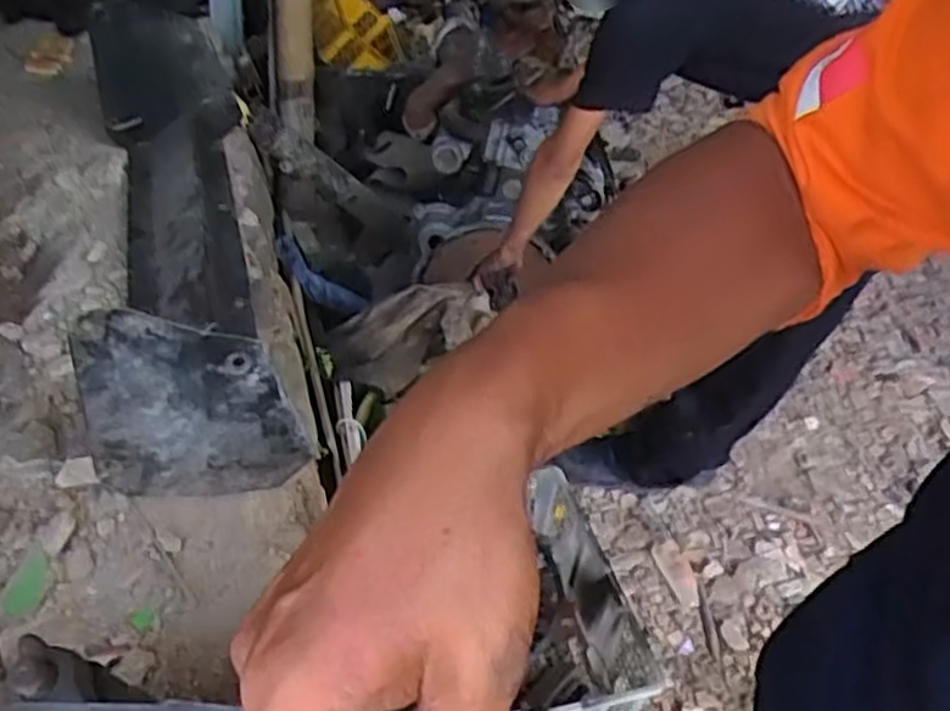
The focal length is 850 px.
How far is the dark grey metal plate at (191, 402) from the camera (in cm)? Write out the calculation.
Opposite edges: (82, 410), (296, 410)
True size ≈ 23.2 cm
Apparent size = 296 - 82 = 214 px
Distance = focal length · true size / apparent size = 850 · 23.2 / 214 = 92.1 cm
